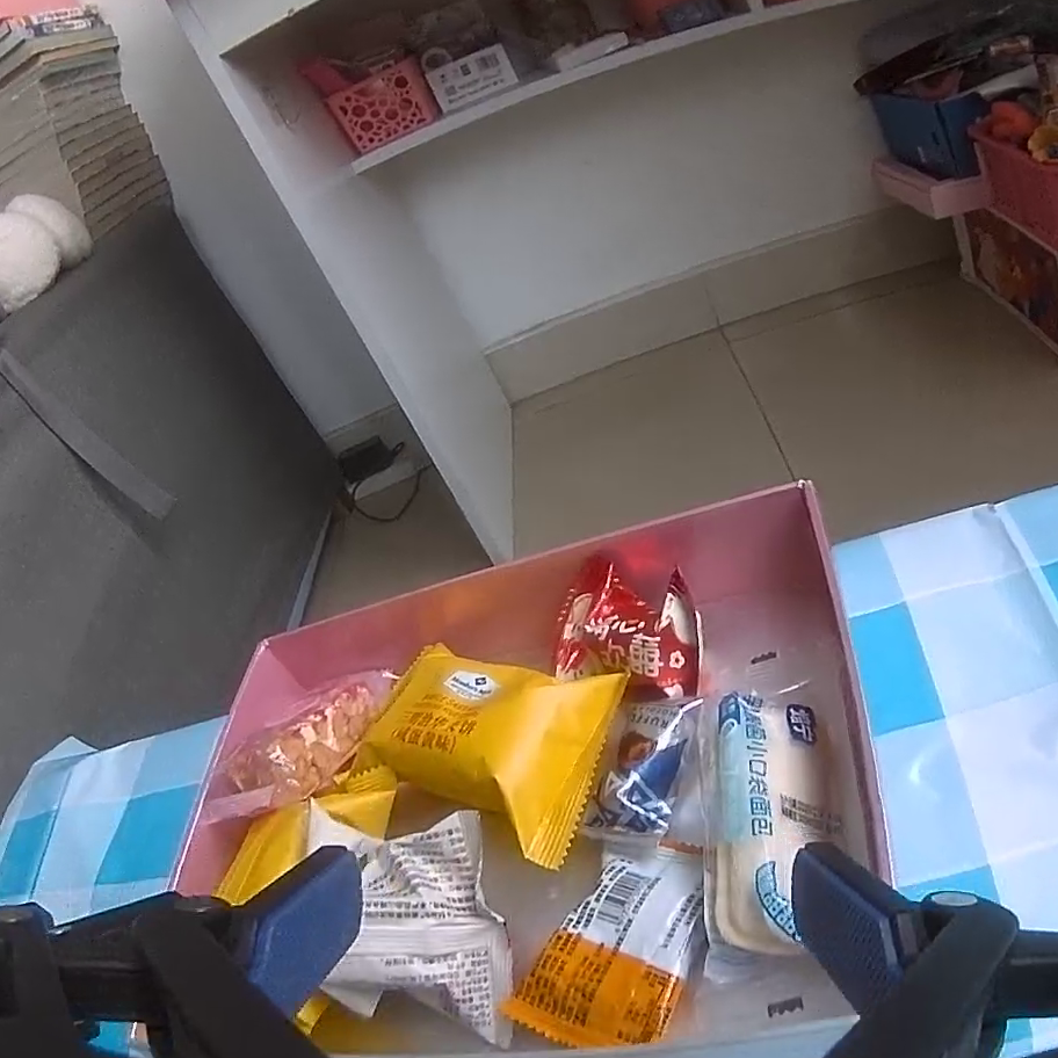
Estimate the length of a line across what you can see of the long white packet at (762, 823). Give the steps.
Actual span ≈ 3.7 cm
Opposite edges: (708, 823), (832, 825)
Span in pixels = √((832 - 708)² + (825 - 823)²) = 124 px
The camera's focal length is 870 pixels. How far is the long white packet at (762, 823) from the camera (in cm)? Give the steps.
Depth = focal length × actual span / span in pixels = 870 × 3.7 / 124 = 26.0 cm
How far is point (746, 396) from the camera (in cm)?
102.8
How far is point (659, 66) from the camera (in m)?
0.913
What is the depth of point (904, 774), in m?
0.260
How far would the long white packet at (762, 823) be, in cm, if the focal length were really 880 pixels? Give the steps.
Depth = focal length × actual span / span in pixels = 880 × 3.7 / 124 = 26.3 cm
